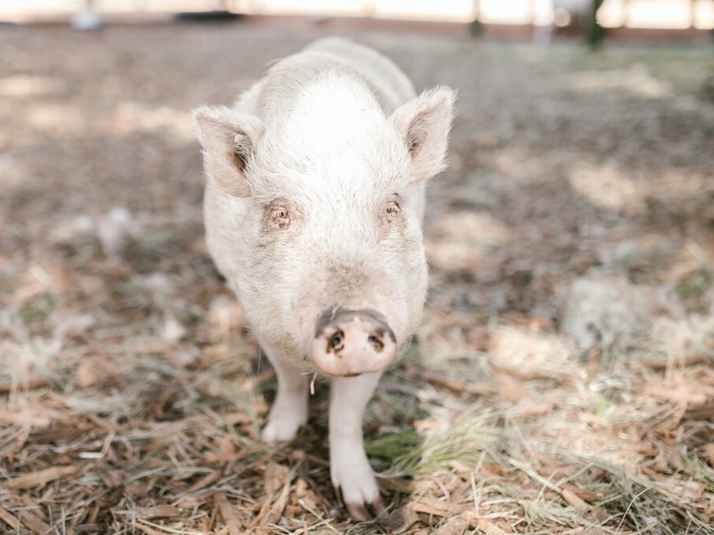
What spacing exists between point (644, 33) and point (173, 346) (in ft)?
38.7

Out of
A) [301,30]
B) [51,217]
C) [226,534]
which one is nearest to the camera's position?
[226,534]

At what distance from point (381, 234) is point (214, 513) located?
125 cm

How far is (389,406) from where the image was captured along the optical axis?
3.23 metres

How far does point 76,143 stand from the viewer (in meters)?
6.72

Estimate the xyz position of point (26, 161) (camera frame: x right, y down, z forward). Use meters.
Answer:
(-3.03, -0.98, 6.13)

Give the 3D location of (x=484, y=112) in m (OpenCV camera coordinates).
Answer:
(1.45, -1.78, 7.97)

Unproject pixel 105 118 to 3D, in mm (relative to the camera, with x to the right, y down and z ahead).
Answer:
(-2829, -1676, 7555)

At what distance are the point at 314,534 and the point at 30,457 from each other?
4.07 ft

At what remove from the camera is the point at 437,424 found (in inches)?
122

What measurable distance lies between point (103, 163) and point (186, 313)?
3.01m

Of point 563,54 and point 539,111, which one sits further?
point 563,54

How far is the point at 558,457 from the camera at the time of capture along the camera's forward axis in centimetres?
291

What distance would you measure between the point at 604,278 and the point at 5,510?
11.3ft

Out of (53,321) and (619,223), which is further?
(619,223)

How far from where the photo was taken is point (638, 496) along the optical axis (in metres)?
2.67

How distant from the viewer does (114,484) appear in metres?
2.68

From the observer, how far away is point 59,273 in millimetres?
4225

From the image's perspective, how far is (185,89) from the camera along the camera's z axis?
877 cm

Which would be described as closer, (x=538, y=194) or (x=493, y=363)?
(x=493, y=363)

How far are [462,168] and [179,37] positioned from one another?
31.2 feet

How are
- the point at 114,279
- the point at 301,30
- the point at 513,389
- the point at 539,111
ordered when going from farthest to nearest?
the point at 301,30 > the point at 539,111 > the point at 114,279 > the point at 513,389

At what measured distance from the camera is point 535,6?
15142mm
